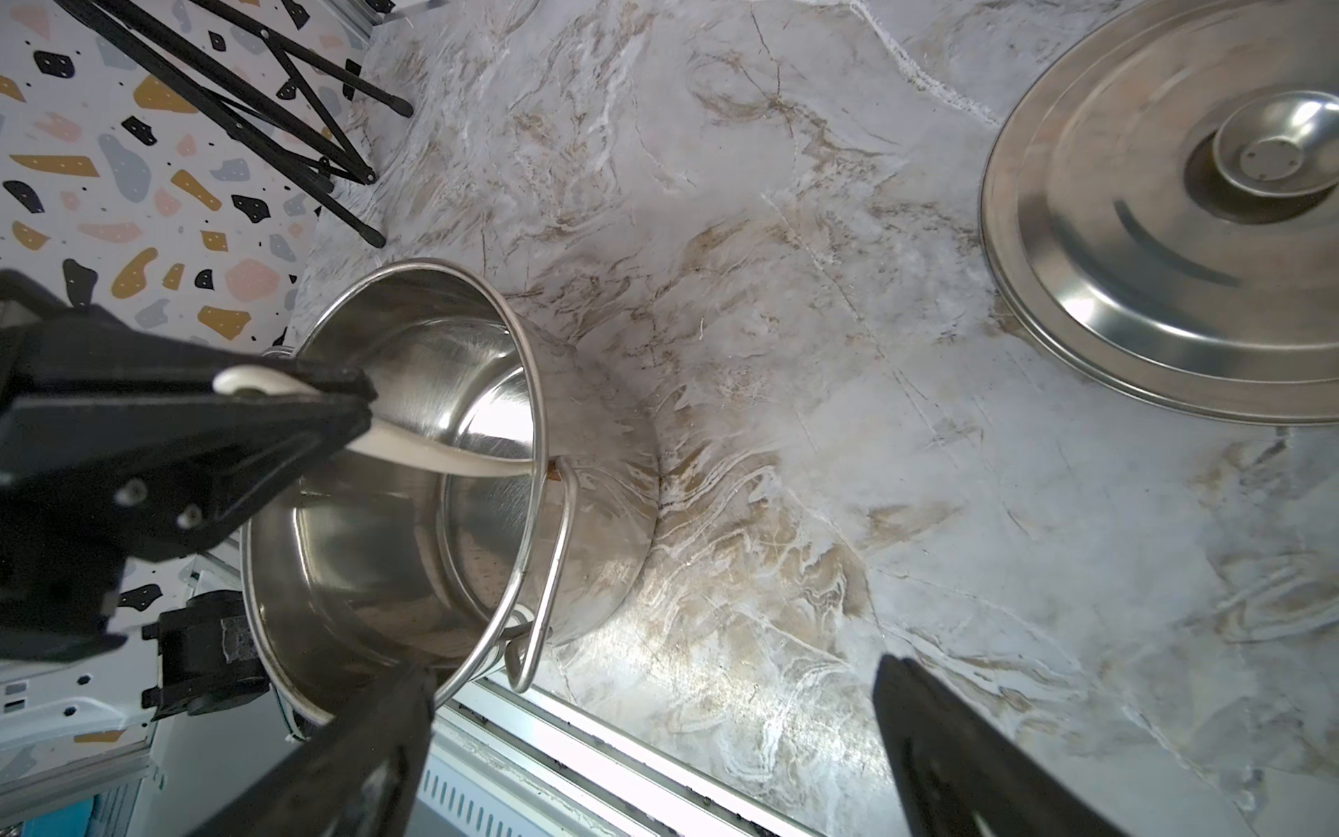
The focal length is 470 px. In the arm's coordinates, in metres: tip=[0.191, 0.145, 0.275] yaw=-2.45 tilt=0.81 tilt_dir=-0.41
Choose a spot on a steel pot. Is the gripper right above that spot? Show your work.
Steel pot: at (405, 572)
Where the gripper would land: (821, 582)
Gap right in the image ≈ -0.334 m
Gap up in the image ≈ -0.004 m
Image right, in the arm's axes = (cos(yaw), sin(yaw)) = (cos(-2.45), sin(-2.45)) = (-0.770, -0.638)
Image up, in the arm's axes = (-sin(yaw), cos(yaw)) = (0.638, -0.770)
Move = gap right · image right + gap up · image up = -0.334 · (-0.770, -0.638) + (-0.004) · (0.638, -0.770) = (0.255, 0.216) m
New position = tip + move = (0.191, 0.145) + (0.255, 0.216) = (0.446, 0.361) m
Length of the move = √(0.255² + 0.216²) = 0.334 m
Lined up (within 0.02 m)? 0.334 ≥ 0.02, so no
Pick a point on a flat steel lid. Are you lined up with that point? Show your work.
Flat steel lid: at (1160, 290)
Where the gripper would land: (821, 582)
Gap right in the image ≈ 0.199 m
Gap up in the image ≈ 0.159 m
Image right, in the arm's axes = (cos(yaw), sin(yaw)) = (cos(-2.45), sin(-2.45)) = (-0.770, -0.638)
Image up, in the arm's axes = (-sin(yaw), cos(yaw)) = (0.638, -0.770)
Move = gap right · image right + gap up · image up = 0.199 · (-0.770, -0.638) + 0.159 · (0.638, -0.770) = (-0.052, -0.249) m
New position = tip + move = (0.191, 0.145) + (-0.052, -0.249) = (0.139, -0.104) m
Length of the move = √((-0.052)² + (-0.249)²) = 0.254 m
Lined up (within 0.02 m)? 0.254 ≥ 0.02, so no
